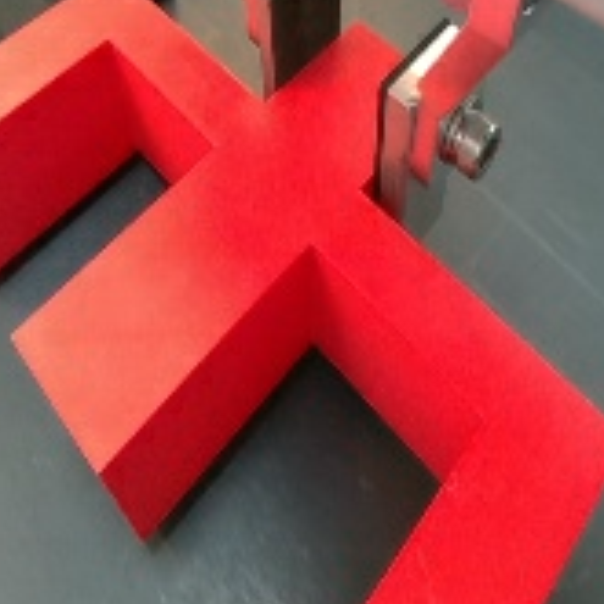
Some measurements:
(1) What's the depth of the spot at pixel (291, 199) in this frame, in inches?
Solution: 5.3 in
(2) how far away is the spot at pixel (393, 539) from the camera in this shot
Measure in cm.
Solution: 12.9 cm
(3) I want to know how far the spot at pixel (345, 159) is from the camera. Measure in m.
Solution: 0.139 m
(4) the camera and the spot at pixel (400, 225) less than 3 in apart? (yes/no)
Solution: no
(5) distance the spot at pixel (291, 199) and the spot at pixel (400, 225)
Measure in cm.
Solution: 2.8 cm
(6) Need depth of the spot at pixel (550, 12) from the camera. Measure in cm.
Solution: 20.3 cm
